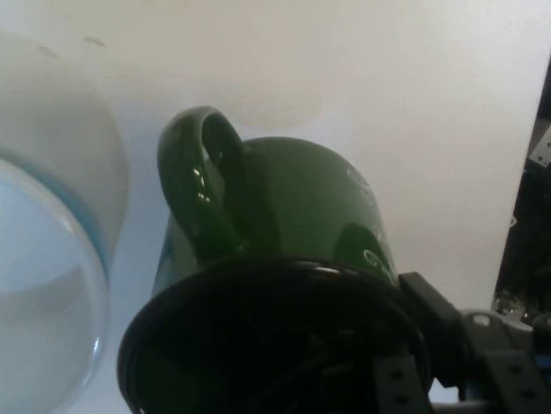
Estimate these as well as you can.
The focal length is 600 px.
> What's the z-distance of pixel (495, 196) from the camera? (in mm)
328 millimetres
> How long would a straight line from the blue-rimmed bowl at (33, 295) to pixel (331, 21) be? (in mm)
223 millimetres
> Distance from pixel (19, 301) to pixel (90, 40)? (in mm)
152 millimetres
